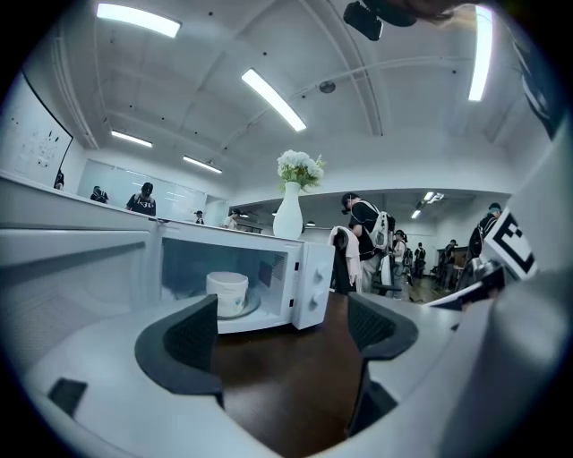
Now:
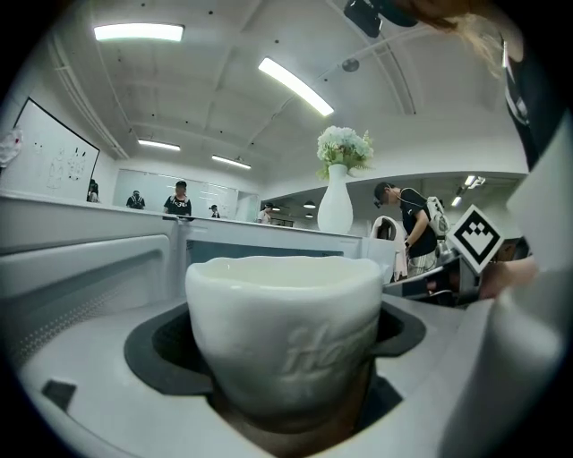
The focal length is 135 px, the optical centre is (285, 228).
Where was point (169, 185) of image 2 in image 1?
[135, 182]
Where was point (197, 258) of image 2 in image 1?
[168, 253]
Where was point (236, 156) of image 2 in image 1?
[208, 159]
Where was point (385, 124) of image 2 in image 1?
[352, 143]
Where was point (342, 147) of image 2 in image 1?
[297, 168]
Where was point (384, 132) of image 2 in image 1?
[351, 151]
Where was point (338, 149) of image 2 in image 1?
[294, 169]
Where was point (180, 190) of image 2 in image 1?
[146, 190]
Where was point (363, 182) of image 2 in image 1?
[324, 195]
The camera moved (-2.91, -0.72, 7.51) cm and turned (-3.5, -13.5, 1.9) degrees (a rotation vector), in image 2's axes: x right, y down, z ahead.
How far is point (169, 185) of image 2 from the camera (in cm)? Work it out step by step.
In image 1: (135, 182)
Lens distortion: too large to triangulate
Estimated depth ~ 347.4 cm
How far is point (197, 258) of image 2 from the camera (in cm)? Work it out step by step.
In image 1: (168, 253)
Lens distortion: too large to triangulate
Estimated depth ~ 20.8 cm
